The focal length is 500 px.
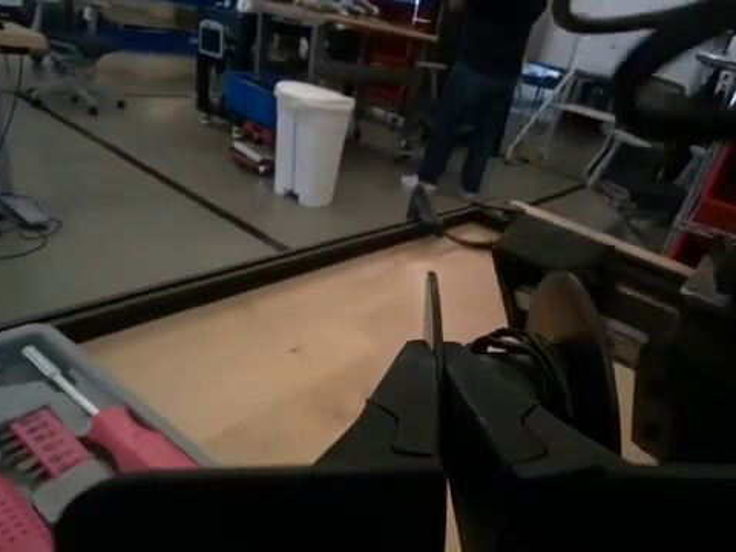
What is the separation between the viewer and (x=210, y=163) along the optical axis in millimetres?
3261

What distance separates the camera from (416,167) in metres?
4.00

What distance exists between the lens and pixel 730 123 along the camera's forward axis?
0.410 feet

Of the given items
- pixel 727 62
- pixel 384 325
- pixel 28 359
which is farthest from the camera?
pixel 727 62

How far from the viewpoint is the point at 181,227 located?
235.3 cm

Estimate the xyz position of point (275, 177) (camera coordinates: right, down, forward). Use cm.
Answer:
(-58.2, -62.4, 318.5)

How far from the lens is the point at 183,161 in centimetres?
319.7

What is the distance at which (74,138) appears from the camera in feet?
10.72

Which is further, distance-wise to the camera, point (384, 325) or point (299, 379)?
point (384, 325)

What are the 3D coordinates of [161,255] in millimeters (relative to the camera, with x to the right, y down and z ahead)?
(-843, -84, 2084)

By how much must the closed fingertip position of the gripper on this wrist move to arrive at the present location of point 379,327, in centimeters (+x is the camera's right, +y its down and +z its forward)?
(-0.6, 2.5, 32.2)

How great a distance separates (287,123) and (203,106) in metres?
1.53

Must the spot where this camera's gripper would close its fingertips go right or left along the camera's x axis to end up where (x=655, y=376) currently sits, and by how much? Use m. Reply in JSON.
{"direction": "right", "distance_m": 0.058}

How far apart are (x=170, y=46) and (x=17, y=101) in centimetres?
166.4

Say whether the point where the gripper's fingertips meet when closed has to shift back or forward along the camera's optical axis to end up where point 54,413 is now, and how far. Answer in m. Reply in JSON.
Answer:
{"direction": "forward", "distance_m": 0.160}

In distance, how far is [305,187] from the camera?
2.84 meters

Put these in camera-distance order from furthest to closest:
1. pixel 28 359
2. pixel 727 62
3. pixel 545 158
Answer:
pixel 545 158 > pixel 727 62 > pixel 28 359

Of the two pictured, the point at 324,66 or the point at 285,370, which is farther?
the point at 324,66

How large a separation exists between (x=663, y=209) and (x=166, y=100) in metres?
4.16

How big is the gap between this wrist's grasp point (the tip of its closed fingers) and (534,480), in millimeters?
54

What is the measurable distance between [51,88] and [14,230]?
2.38 metres

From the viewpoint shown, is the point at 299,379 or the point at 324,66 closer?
the point at 299,379

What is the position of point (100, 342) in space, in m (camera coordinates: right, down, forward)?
(-0.186, 0.047, 0.356)

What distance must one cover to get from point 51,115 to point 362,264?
3.97m

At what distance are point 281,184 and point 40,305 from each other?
155.4 centimetres

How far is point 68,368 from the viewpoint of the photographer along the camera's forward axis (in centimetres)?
29.8

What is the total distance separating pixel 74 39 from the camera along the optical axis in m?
3.69
